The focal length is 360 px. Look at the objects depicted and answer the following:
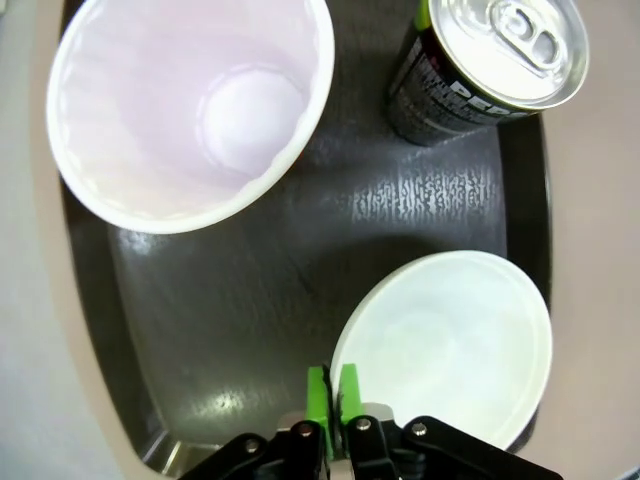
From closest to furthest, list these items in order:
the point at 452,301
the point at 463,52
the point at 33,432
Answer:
the point at 463,52
the point at 452,301
the point at 33,432

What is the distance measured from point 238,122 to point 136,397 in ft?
0.665

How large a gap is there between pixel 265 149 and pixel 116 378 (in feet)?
0.604

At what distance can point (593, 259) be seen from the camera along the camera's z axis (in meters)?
0.194

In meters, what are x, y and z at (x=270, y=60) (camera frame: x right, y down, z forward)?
(-0.026, -0.098, 0.174)

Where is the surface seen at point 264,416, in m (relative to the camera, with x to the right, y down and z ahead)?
(-0.038, 0.117, 0.228)

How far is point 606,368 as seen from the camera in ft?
0.674

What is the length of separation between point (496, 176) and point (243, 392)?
0.686 feet

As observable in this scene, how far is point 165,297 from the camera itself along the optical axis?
0.716 feet

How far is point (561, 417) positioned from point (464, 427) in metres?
0.148

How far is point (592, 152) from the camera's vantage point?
18.3cm

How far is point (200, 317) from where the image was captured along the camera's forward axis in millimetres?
218

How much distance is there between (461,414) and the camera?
5.83 inches

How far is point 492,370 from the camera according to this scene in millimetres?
147

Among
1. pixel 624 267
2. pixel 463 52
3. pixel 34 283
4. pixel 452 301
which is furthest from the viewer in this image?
pixel 34 283

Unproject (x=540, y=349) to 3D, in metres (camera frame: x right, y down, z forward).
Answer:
(0.098, 0.046, 0.136)

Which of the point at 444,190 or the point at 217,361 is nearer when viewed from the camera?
the point at 444,190

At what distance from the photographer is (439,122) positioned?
0.125 m

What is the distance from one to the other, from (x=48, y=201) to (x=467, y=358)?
29.3 centimetres

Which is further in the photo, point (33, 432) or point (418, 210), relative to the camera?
point (33, 432)

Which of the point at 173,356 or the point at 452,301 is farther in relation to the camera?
the point at 173,356

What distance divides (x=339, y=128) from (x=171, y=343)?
173 mm

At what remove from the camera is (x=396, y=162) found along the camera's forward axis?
0.635 feet
